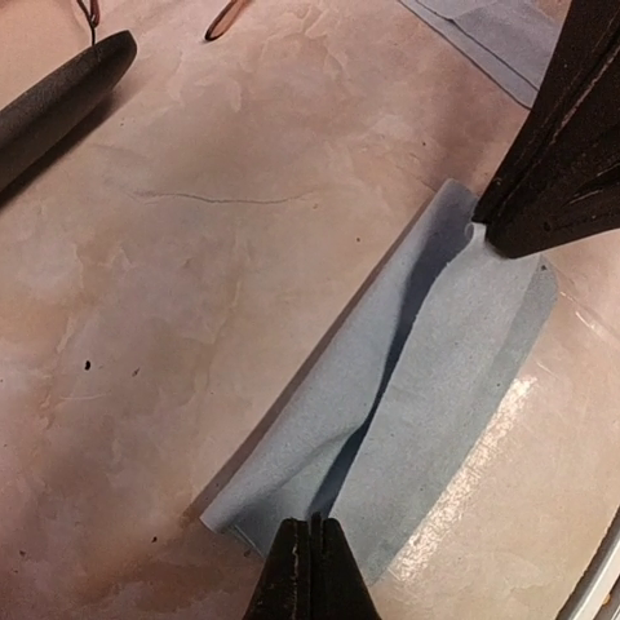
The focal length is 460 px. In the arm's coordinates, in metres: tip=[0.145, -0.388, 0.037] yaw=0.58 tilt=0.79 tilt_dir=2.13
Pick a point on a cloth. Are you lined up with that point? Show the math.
Cloth: at (377, 426)
Where the gripper would land, going straight down: (307, 520)
Offset right in the picture ≈ 0.020 m
Offset up in the picture ≈ 0.027 m
Picture right, in the arm's axes = (cos(yaw), sin(yaw)) = (cos(0.58), sin(0.58)) = (0.836, 0.548)
Picture up, in the arm's axes = (-sin(yaw), cos(yaw)) = (-0.548, 0.836)
Move = offset right * picture right + offset up * picture up = 0.020 * (0.836, 0.548) + 0.027 * (-0.548, 0.836) = (0.002, 0.034) m
New position = tip + move = (0.145, -0.388) + (0.002, 0.034) = (0.147, -0.354) m
Length of the move = sqrt(0.002^2 + 0.034^2) = 0.034 m
Lined up (within 0.02 m)? 0.034 >= 0.02, so no
